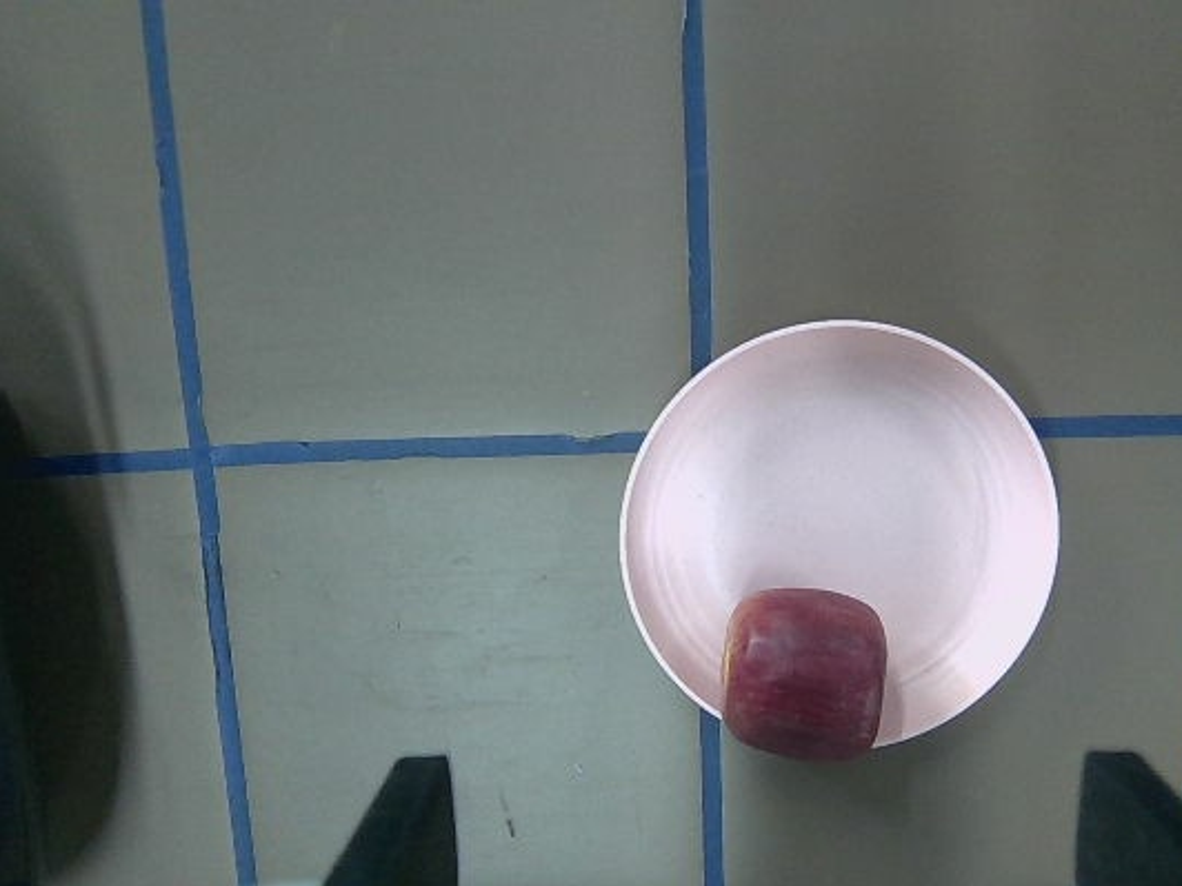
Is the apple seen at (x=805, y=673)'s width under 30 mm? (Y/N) N
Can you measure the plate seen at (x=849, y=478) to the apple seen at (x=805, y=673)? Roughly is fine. about 101 mm
